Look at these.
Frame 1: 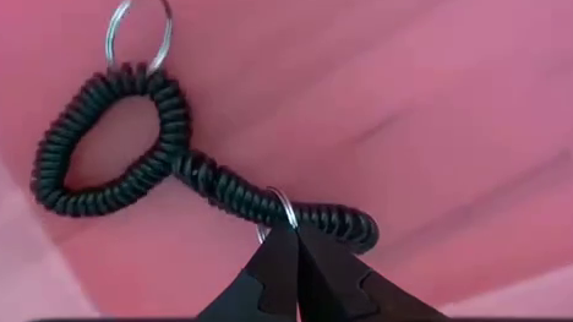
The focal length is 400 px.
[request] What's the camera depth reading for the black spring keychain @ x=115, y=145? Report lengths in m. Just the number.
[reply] 0.123
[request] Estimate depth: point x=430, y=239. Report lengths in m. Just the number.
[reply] 0.137
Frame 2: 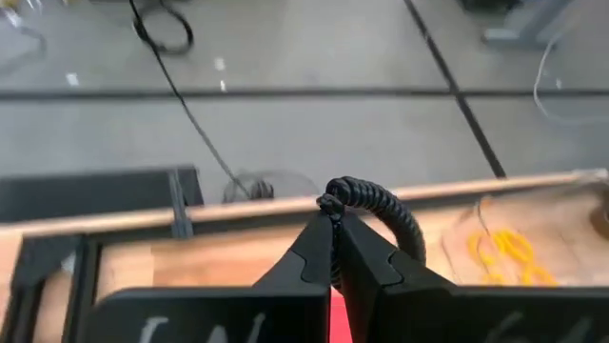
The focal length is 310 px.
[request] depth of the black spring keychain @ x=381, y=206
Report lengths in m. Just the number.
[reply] 0.116
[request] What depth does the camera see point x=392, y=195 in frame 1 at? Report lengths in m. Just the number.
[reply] 0.132
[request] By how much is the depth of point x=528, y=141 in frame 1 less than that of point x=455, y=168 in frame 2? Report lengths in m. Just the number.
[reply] 1.541
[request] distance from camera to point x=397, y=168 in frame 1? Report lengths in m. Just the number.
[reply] 0.130
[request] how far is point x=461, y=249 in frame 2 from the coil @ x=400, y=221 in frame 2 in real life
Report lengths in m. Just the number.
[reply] 0.416
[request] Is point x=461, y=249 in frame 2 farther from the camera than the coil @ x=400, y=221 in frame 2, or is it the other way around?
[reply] point x=461, y=249 in frame 2
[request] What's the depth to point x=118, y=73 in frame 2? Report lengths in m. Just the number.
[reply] 1.577
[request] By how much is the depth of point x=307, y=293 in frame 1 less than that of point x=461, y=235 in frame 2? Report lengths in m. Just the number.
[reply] 0.397
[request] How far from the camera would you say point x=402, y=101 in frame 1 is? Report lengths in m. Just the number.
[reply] 0.124
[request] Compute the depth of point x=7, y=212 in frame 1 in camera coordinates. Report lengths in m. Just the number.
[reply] 0.124
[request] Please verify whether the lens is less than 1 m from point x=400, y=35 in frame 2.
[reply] nope
